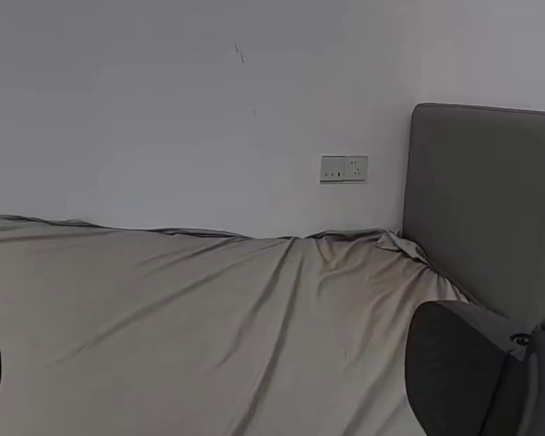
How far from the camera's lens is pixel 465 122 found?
1041mm

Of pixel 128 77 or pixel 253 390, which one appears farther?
pixel 128 77

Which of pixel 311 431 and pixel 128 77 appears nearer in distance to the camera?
pixel 311 431

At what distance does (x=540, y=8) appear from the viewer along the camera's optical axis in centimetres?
73.4

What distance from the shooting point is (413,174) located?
1.39 metres

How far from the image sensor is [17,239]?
1.17 metres

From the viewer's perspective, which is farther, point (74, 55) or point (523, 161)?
point (74, 55)

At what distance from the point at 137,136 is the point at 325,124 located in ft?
2.20

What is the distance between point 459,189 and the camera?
43.27 inches

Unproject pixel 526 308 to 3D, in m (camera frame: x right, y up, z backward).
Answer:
(0.580, -0.232, -0.803)

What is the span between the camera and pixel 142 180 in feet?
4.48

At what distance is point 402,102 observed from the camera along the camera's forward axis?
1.39m

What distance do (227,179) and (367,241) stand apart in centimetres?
56.2

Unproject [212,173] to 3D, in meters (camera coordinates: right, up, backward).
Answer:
(-0.213, 0.155, -1.389)

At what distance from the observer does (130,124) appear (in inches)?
51.05

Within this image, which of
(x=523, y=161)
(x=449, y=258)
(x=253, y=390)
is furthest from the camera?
(x=449, y=258)

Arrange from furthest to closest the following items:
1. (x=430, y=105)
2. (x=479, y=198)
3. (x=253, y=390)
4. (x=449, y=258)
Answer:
1. (x=430, y=105)
2. (x=449, y=258)
3. (x=479, y=198)
4. (x=253, y=390)

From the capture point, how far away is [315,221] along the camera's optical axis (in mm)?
1494

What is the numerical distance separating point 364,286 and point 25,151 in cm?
125.8

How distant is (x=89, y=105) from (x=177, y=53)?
1.207 feet

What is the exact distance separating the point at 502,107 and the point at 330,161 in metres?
0.64

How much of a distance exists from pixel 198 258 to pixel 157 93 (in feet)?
1.90

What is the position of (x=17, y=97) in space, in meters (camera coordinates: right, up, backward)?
(-0.935, 0.413, -1.206)
